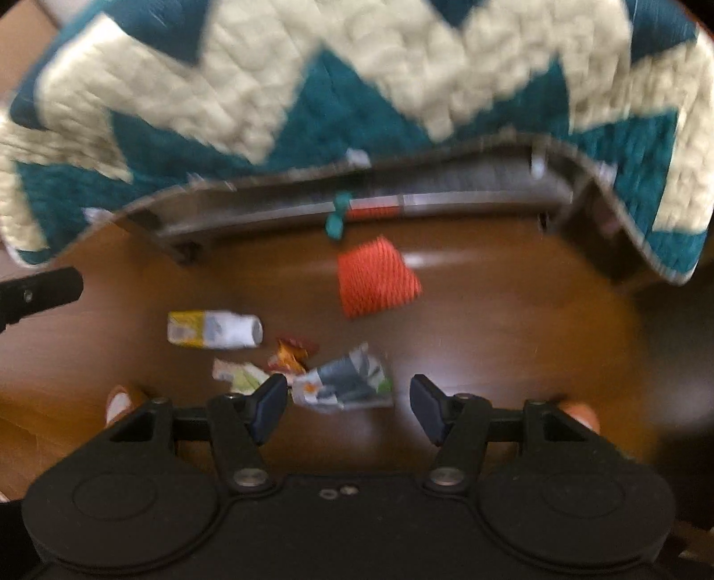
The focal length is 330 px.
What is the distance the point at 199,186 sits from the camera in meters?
0.261

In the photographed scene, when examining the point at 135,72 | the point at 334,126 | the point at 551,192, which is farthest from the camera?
the point at 551,192

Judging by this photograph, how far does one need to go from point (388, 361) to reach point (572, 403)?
24.6cm

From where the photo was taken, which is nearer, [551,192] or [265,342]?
[551,192]

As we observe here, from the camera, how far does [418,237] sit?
435 millimetres

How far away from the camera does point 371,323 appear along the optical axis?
1.377ft

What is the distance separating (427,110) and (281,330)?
326mm

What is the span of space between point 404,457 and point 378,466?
0.112ft

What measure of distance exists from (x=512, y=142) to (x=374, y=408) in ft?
1.182

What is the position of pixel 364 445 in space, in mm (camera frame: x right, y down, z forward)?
(17, 175, 388)

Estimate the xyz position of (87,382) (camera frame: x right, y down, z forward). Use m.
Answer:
(-0.484, 0.144, 0.457)

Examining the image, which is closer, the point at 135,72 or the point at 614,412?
the point at 135,72

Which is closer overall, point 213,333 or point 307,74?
point 307,74

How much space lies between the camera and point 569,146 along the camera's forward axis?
0.791 feet

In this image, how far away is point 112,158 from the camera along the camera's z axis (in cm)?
20.0

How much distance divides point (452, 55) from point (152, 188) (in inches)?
10.42

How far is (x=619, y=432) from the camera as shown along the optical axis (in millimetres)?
337

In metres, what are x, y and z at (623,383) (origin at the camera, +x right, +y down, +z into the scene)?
(0.394, 0.114, 0.351)

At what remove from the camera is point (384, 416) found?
0.392 metres

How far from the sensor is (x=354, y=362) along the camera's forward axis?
1.282ft

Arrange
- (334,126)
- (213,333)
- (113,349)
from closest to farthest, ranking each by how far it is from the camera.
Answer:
(334,126) → (213,333) → (113,349)

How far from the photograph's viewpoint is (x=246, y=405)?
0.094m

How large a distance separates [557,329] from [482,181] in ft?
0.725
